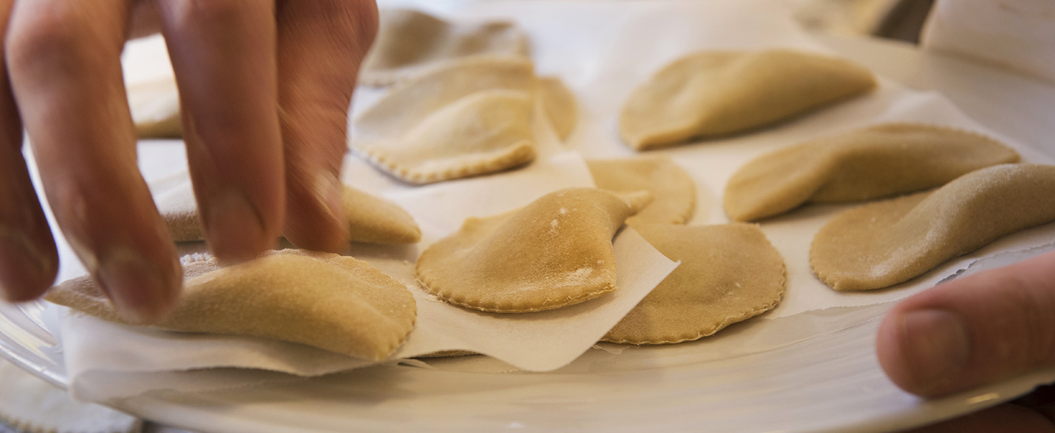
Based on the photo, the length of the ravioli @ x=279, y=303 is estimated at 3 inches.
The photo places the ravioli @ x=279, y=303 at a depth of 7 inches.
